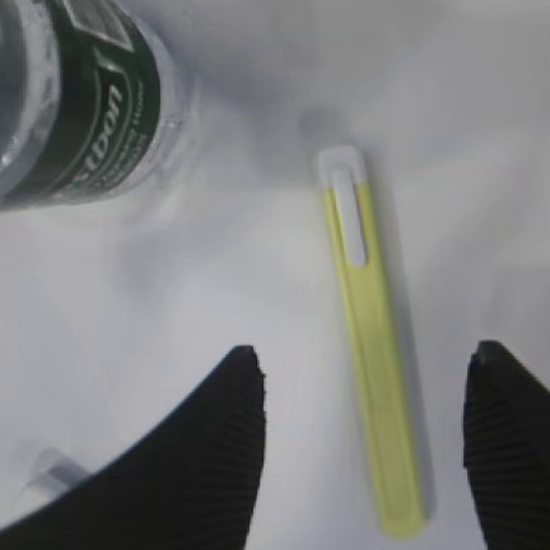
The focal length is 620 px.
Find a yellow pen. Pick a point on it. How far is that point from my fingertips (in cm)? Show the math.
Where the fingertips would meet: pixel (360, 361), depth ≈ 12.1 cm
Yellow pen: pixel (343, 172), depth ≈ 18.8 cm
Ahead = object depth − fingertip depth = 18.8 − 12.1 = 6.7 cm
Right of the fingertips ≈ -0.6 cm
Down from the fingertips ≈ -4.3 cm
Distance = √(ahead² + right² + down²) = √(6.7² + (-0.6)² + (-4.3)²) = 8.0 cm
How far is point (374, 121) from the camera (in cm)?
19.6
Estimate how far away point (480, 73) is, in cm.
19.3
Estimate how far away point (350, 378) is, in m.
0.205
